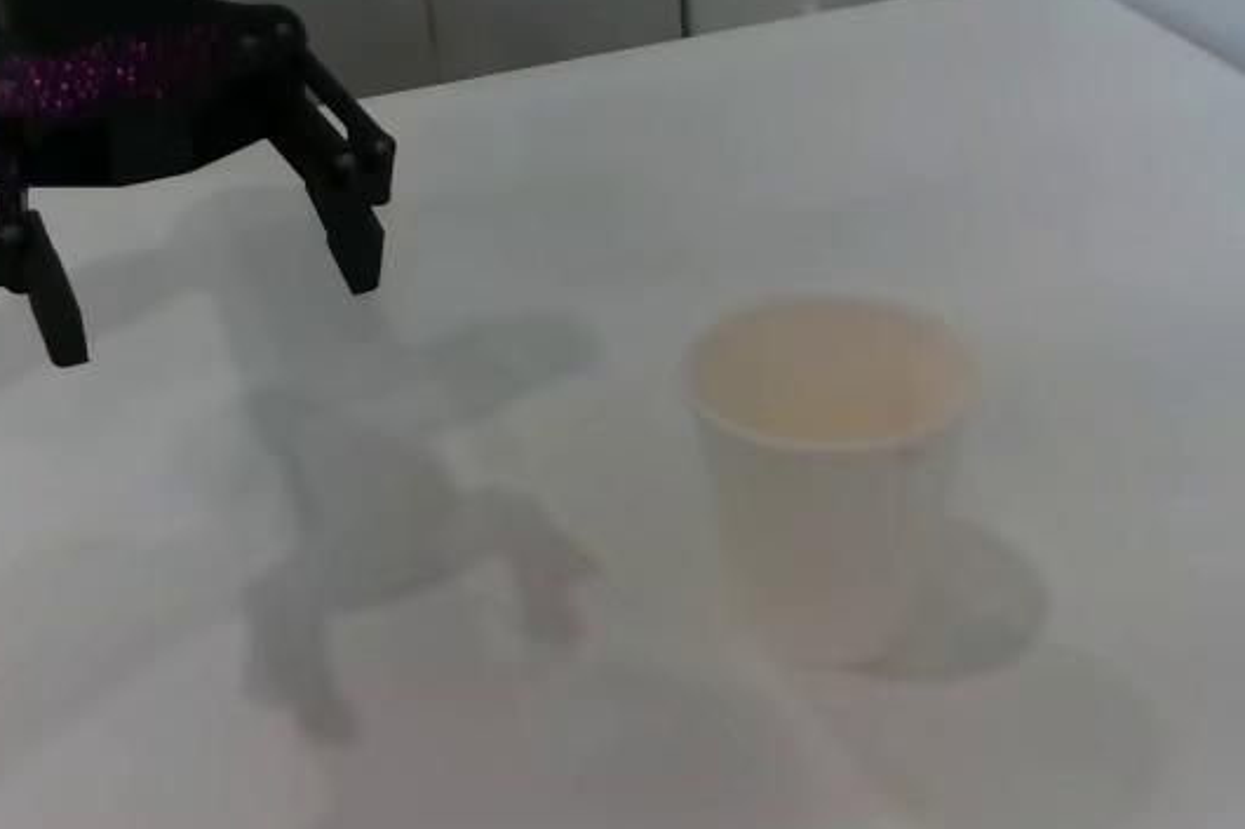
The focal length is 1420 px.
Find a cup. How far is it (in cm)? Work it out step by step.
Pixel: (830, 402)
Edges: (815, 299), (888, 650)
Size in the image = √((888 − 815)² + (650 − 299)²) = 359 px
Actual size ≈ 10.1 cm
Distance = focal length × actual size ÷ size in the image = 1420 × 10.1 ÷ 359 = 39.9 cm
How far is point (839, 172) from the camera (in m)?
0.642
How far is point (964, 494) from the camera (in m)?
0.456
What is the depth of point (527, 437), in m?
0.502
